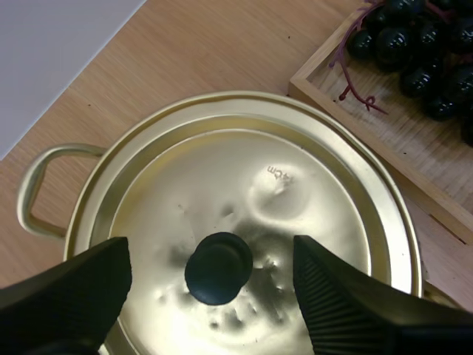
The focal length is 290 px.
Set the gripper width for the black knob: how wide is it? Report lengths in centimetres.
2.5 cm
please estimate depth for the black knob
[A] 41.1 cm
[B] 21.4 cm
[C] 5.8 cm
[D] 11.1 cm
[D]
